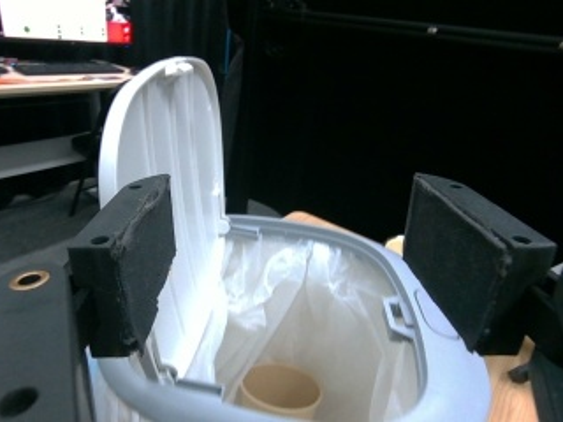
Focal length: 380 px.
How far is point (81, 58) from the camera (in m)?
1.862
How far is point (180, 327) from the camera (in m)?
0.203
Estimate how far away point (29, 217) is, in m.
1.981
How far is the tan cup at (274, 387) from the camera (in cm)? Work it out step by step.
Actual span ≈ 6.8 cm
Edges: (245, 378), (318, 402)
Span in pixels = √((318 - 245)² + (402 - 378)²) = 77 px
Distance = focal length × actual span / span in pixels = 380 × 6.8 / 77 = 33.6 cm
